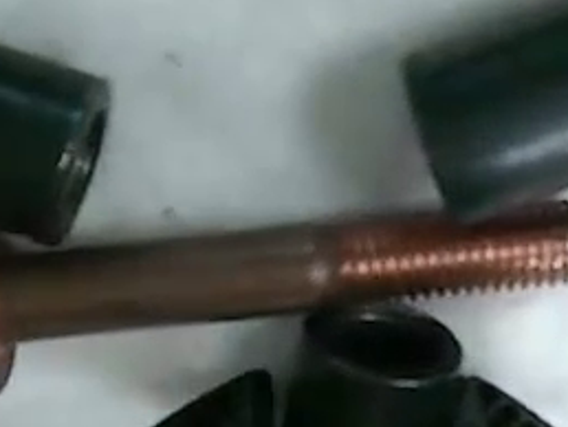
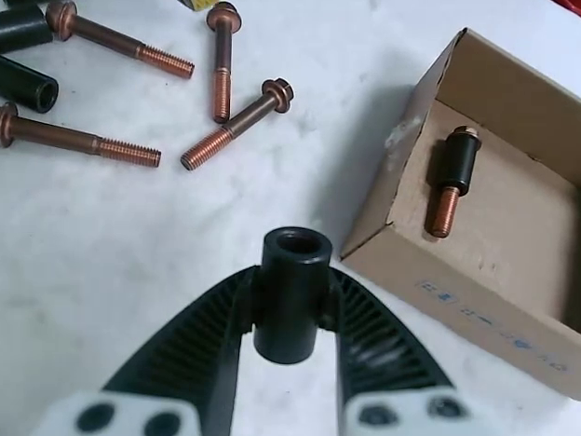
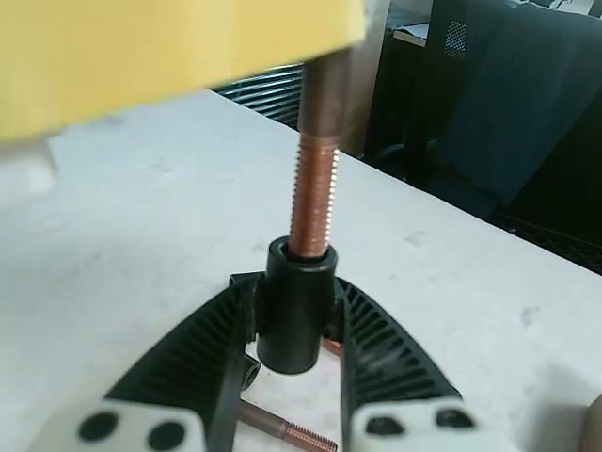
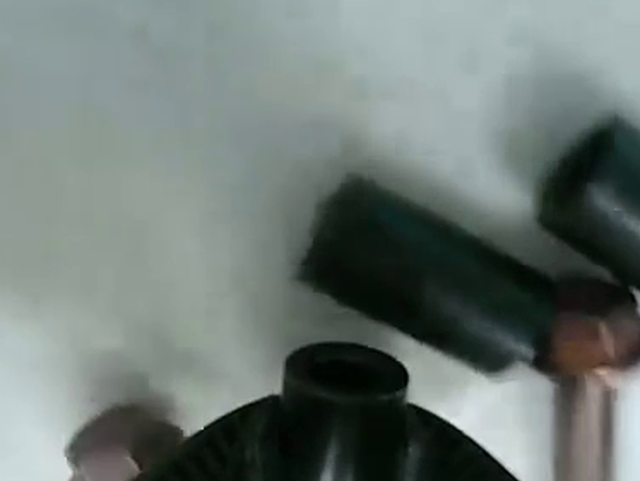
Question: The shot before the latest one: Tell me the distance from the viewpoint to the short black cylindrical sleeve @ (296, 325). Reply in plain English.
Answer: I'd estimate 0.120 metres.

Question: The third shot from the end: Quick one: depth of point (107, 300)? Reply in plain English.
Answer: Roughly 0.175 metres.

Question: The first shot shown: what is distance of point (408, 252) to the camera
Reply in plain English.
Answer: It's 0.114 metres away.

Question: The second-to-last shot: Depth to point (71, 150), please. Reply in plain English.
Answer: The depth is 0.414 metres.

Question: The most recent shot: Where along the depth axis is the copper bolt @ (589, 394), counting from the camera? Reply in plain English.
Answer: That's 0.142 metres.

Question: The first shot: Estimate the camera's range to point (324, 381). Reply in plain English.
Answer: The depth is 0.113 metres.

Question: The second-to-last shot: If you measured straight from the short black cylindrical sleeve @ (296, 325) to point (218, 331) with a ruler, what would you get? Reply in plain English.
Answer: ~0.025 metres

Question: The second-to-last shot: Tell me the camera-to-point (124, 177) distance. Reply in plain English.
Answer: I'd estimate 0.390 metres.

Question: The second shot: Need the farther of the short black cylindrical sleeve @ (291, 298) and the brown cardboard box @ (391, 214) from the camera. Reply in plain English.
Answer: The farther one is the brown cardboard box.

